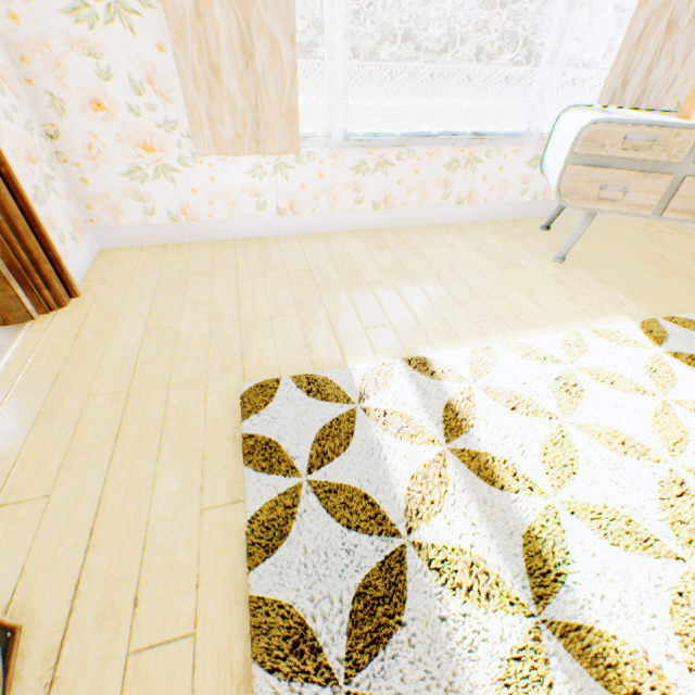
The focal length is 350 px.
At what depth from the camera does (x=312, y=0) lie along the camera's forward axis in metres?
51.6

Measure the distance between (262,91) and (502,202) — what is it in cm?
230

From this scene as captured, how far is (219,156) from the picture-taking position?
2.47m

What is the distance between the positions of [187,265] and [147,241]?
1.66 ft

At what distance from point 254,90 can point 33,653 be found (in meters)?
2.79

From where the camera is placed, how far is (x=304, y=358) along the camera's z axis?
5.95ft

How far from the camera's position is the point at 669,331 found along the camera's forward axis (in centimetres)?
209

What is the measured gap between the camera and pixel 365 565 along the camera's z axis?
1.09 metres

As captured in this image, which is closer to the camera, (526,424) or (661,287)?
(526,424)

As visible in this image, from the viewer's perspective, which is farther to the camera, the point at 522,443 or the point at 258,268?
the point at 258,268

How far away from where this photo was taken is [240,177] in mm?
2592

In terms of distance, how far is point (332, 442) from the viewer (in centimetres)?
141

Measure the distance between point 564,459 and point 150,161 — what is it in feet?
9.78

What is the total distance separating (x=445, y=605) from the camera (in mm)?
1005

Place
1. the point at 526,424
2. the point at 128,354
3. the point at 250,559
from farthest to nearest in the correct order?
the point at 128,354
the point at 526,424
the point at 250,559

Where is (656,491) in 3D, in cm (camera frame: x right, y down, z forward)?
(115, 54, 129)

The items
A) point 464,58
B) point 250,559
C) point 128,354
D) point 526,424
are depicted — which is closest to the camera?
point 250,559

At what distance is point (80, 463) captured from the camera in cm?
133

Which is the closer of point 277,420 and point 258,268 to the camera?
point 277,420

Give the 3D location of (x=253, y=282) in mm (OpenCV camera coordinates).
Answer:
(-638, -439, 2359)

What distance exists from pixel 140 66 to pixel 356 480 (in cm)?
263

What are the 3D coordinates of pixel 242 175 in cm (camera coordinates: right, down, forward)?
(-78, -128, 259)

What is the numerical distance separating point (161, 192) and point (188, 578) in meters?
2.50
